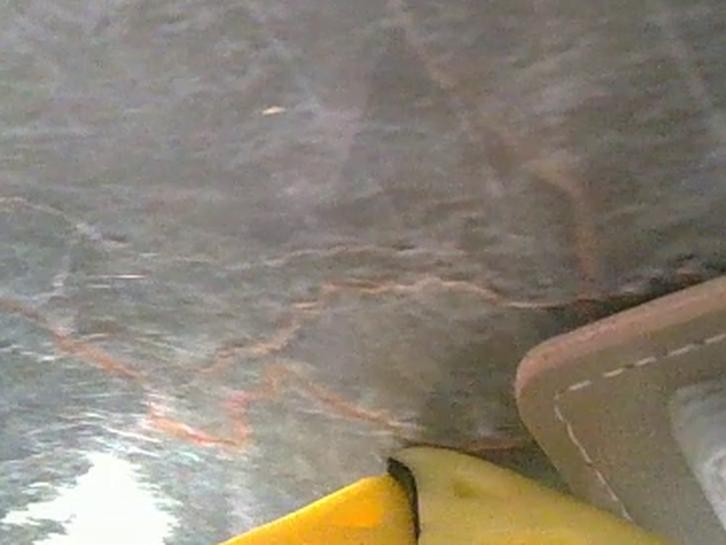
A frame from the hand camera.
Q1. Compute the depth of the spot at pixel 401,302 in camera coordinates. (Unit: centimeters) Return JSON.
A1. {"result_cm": 7.7}

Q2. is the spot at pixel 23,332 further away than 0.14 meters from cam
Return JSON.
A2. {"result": false}

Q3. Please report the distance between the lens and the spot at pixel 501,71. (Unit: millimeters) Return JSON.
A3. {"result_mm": 58}

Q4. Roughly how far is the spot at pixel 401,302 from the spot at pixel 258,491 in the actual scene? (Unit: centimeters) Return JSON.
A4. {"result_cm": 4.2}

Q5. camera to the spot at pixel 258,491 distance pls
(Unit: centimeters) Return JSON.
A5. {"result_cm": 10.6}

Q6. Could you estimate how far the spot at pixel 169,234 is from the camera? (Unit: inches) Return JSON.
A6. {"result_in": 3.1}

